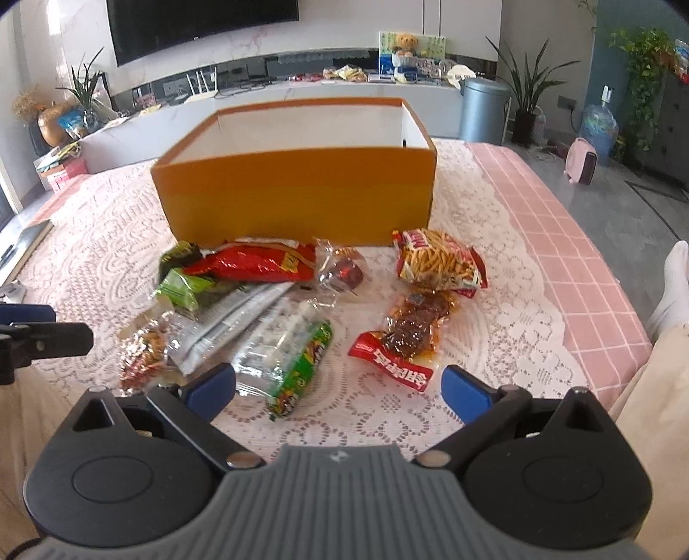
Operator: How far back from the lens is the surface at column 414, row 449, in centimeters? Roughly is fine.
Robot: approx. 21 cm
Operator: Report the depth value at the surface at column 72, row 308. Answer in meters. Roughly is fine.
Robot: approx. 0.31 m
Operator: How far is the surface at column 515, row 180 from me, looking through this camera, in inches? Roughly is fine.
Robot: approx. 19 in
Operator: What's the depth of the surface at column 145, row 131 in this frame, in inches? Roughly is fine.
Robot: approx. 61 in
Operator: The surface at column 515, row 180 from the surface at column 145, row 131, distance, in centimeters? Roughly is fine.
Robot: approx. 201 cm
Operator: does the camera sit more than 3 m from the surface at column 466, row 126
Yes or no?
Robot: no
